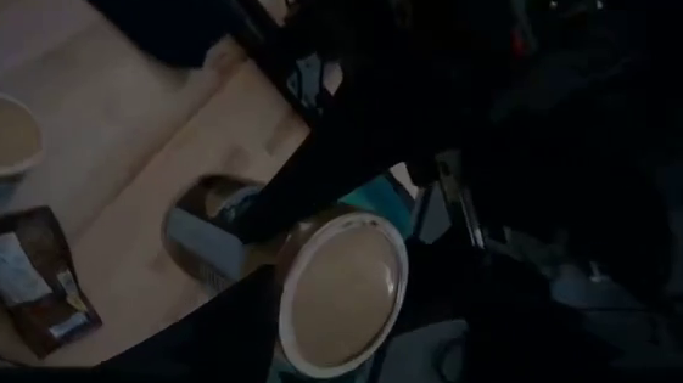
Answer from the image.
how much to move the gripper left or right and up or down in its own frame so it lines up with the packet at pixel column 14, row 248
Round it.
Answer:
Left: 0.28 m, down: 0.09 m.
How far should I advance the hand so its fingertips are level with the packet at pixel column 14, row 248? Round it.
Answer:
0.20 m.
